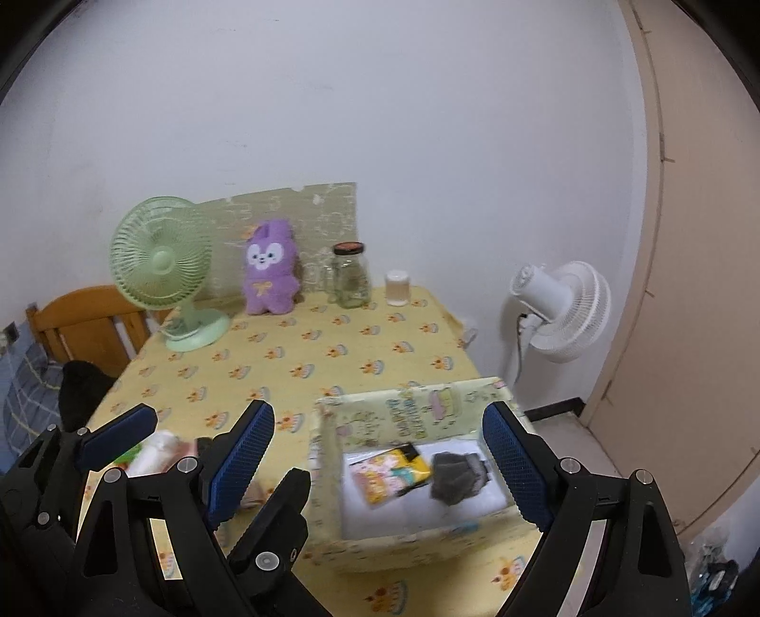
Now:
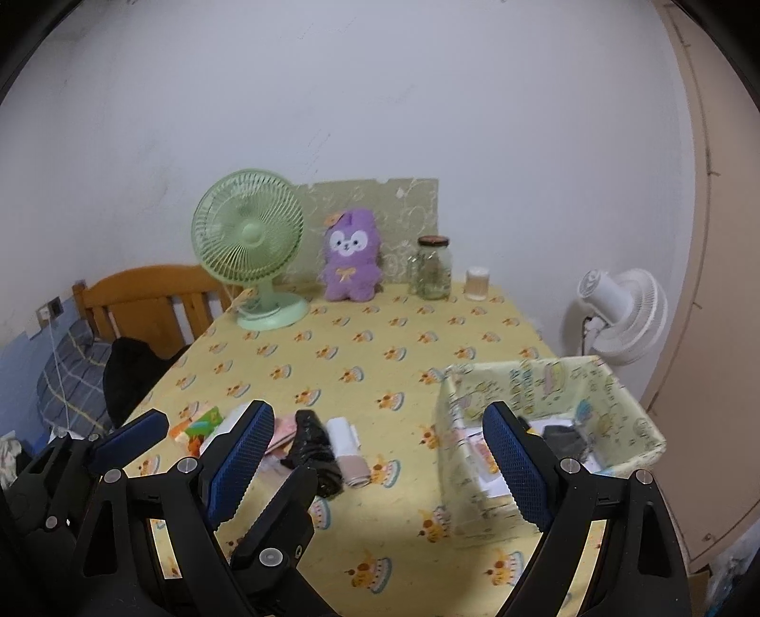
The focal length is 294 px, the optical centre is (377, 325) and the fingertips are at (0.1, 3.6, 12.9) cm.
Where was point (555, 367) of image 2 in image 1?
[444, 393]
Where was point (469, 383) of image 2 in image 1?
[344, 413]
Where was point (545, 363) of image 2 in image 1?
[430, 390]
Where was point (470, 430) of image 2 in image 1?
[352, 459]
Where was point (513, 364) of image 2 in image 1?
[391, 393]
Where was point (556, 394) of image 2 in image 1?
[451, 419]
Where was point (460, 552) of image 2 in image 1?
[341, 577]
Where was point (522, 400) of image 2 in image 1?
[410, 426]
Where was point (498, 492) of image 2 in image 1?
[379, 522]
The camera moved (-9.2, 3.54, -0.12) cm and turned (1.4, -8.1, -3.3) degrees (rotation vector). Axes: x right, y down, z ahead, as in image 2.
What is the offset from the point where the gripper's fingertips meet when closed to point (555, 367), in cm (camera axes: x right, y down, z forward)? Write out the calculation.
In image 1: (444, 393)
Lens distortion: too large to triangulate
Depth: about 27.7 cm
Right of the camera: about 19.6 cm
Down from the camera: about 4.6 cm
From the fingertips = (right, down, depth) - fingertips = (19.6, 4.6, 27.7) - (0.1, 3.6, 12.9) = (19.5, 1.0, 14.8) cm
Between the fingers? no
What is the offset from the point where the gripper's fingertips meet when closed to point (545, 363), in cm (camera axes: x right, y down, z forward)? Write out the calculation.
In image 1: (430, 390)
Lens distortion: too large to triangulate
Depth: about 27.7 cm
Right of the camera: about 18.1 cm
Down from the camera: about 4.0 cm
From the fingertips = (right, down, depth) - fingertips = (18.1, 4.0, 27.7) - (0.1, 3.6, 12.9) = (18.0, 0.4, 14.8) cm
Between the fingers? no
